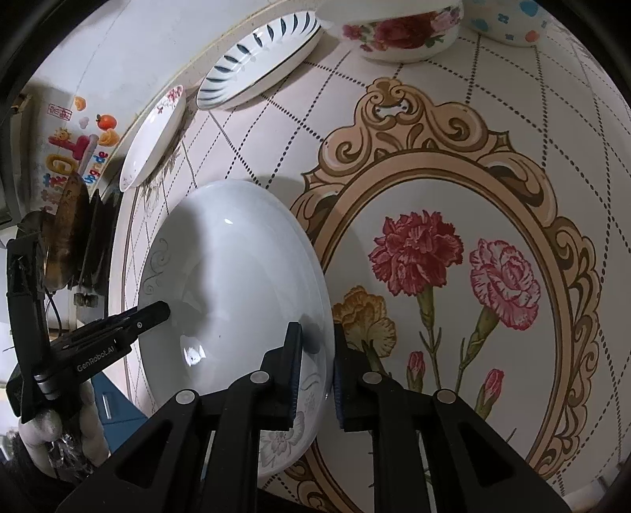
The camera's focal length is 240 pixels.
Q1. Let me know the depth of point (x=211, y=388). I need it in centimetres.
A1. 16.1

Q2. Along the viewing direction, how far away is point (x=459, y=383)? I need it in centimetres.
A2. 9.5

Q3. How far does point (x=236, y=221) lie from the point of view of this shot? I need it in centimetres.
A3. 14.7

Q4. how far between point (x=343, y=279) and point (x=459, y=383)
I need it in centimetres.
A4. 8.3

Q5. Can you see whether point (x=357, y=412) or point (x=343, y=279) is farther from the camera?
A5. point (x=343, y=279)

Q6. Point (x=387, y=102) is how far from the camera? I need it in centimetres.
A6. 13.3

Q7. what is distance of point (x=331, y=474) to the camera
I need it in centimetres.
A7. 11.4

